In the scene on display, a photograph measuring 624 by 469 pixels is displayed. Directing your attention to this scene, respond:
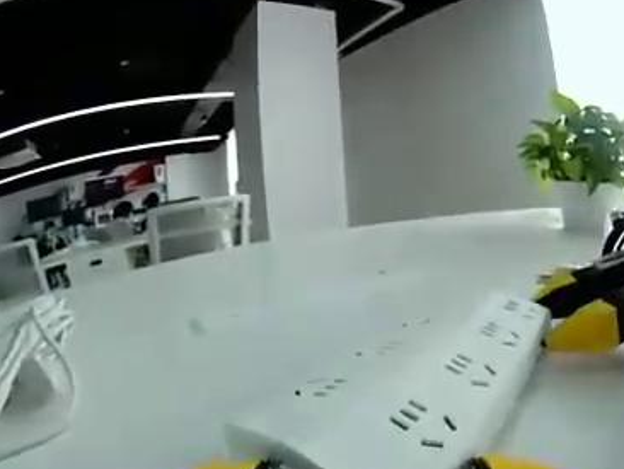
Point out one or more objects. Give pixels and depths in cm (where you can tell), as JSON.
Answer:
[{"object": "long white power strip", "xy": [461, 381], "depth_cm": 11.9}, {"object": "coiled white cable", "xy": [16, 362]}, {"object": "potted plant", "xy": [585, 149], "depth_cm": 64.8}]

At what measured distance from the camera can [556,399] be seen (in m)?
0.141

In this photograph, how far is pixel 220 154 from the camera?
5.173m

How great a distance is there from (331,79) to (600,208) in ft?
8.420

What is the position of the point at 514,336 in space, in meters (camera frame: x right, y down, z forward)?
(0.103, 0.050, 0.159)

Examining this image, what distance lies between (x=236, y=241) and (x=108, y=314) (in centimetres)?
115.9

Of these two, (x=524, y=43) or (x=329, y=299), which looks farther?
(x=524, y=43)

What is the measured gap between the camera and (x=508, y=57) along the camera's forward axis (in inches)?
80.75

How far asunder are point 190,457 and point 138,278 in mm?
588

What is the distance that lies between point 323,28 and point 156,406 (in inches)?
126.22

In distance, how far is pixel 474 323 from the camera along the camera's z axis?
0.166 metres

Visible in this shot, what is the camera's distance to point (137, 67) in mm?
3628

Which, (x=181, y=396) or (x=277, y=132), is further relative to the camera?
(x=277, y=132)

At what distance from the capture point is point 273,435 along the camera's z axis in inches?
3.71

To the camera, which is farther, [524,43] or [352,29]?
[352,29]

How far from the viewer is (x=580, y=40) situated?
158.6 centimetres

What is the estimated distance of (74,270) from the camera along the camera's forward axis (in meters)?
1.795

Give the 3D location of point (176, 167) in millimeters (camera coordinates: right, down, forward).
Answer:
(-2037, -1041, 5108)
